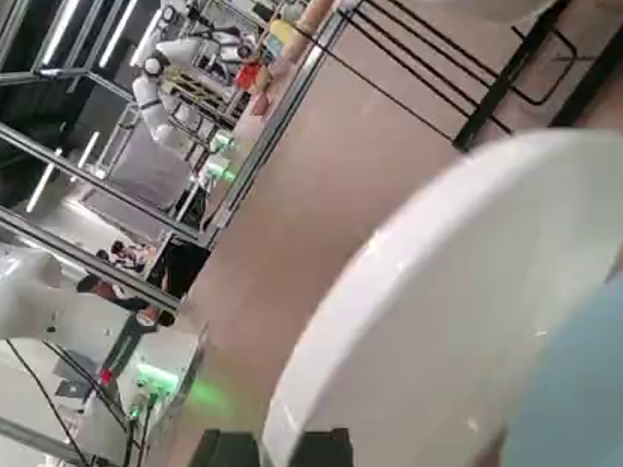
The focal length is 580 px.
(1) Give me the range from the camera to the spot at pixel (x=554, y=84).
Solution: 16.1in
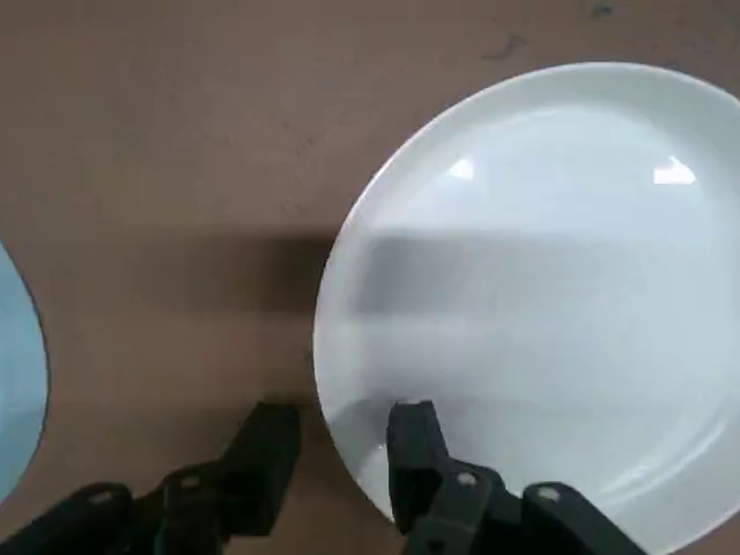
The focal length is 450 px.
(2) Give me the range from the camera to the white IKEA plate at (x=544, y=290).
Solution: 6.4in
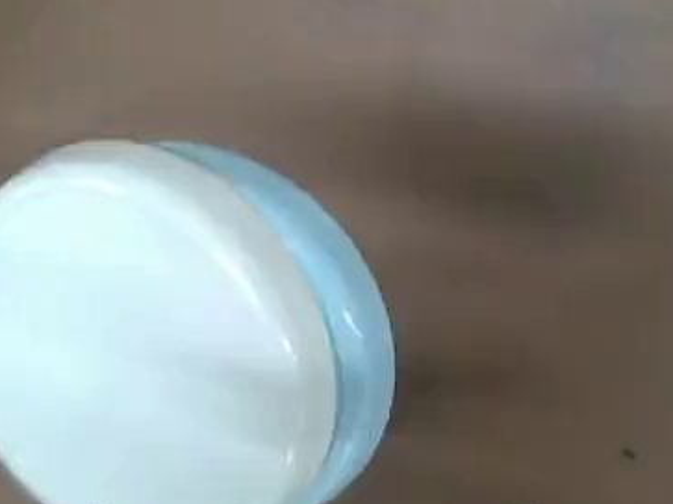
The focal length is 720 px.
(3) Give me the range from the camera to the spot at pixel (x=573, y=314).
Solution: 10.7in
